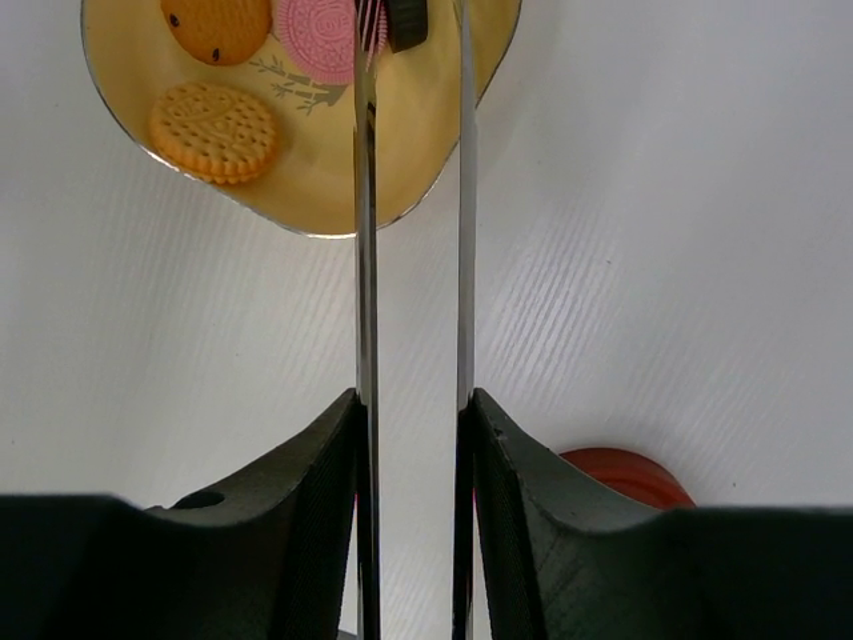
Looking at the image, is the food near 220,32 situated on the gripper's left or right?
That's left.
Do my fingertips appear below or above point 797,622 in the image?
The fingertips appear above point 797,622 in the image.
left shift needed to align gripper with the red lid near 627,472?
No
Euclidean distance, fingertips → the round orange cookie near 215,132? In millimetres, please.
Around 130 mm, I'd say.
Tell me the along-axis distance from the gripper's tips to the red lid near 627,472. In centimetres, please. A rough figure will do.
Around 3 cm to go.
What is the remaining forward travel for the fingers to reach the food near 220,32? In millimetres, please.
Roughly 140 mm.
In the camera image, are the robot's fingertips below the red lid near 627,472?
No.
